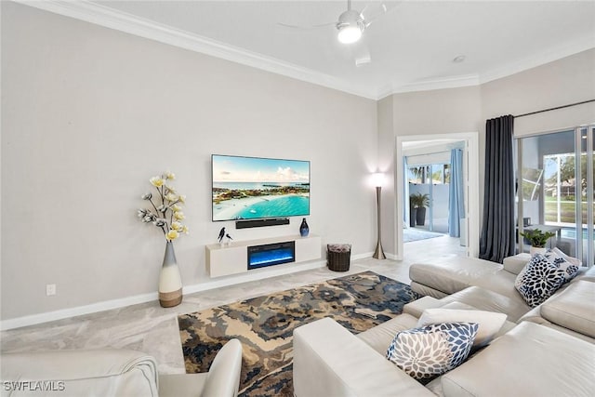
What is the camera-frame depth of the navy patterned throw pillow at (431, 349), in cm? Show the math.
Opposite edges: (386, 351), (477, 330)
Actual size across the view ≈ 39.2 cm
Size in the image = √((477 − 386)² + (351 − 330)²) = 93 px
Focal length ≈ 250 px
Depth = focal length × actual size ÷ size in the image = 250 × 39.2 ÷ 93 = 105.4 cm
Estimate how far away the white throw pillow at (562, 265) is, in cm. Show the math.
Opposite edges: (550, 248), (575, 276)
Actual size across the view ≈ 30.1 cm
Size in the image = √((575 − 550)² + (276 − 248)²) = 38 px
Depth = focal length × actual size ÷ size in the image = 250 × 30.1 ÷ 38 = 198.0 cm
